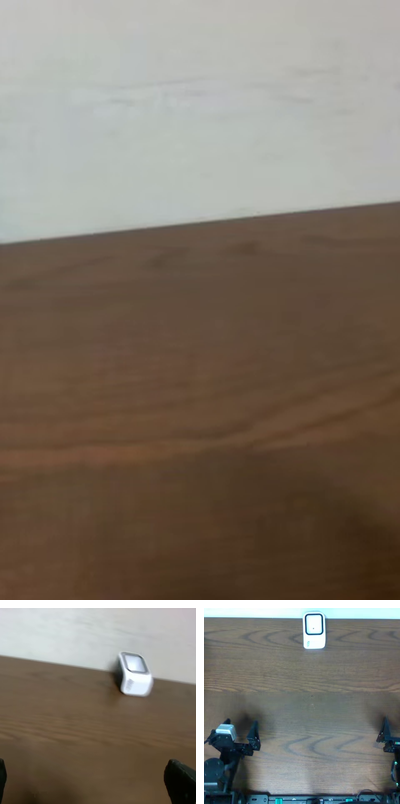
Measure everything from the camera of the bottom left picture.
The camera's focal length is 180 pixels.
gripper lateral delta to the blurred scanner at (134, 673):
0.139 m to the right
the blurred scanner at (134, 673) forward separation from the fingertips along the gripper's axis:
0.404 m
